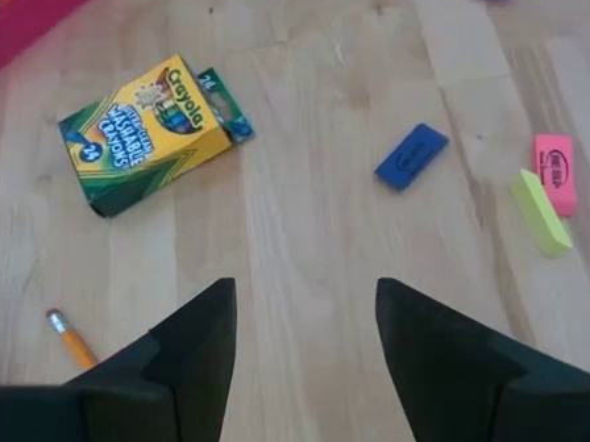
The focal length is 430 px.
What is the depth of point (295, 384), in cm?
23.0
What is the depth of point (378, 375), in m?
0.225
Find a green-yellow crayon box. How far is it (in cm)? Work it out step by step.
Pixel: (154, 133)
Edges: (77, 174), (223, 88)
Size in pixels = sqrt((223 - 77)^2 + (174 - 88)^2) = 169 px
Physical size: about 11.4 cm
Distance = focal length * physical size / size in pixels = 430 * 11.4 / 169 = 29.0 cm
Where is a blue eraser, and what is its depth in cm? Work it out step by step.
Pixel: (411, 155)
Edges: (398, 144), (425, 169)
Size in pixels = sqrt((425 - 398)^2 + (169 - 144)^2) = 37 px
Physical size: about 2.2 cm
Distance = focal length * physical size / size in pixels = 430 * 2.2 / 37 = 25.6 cm
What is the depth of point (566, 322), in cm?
21.9
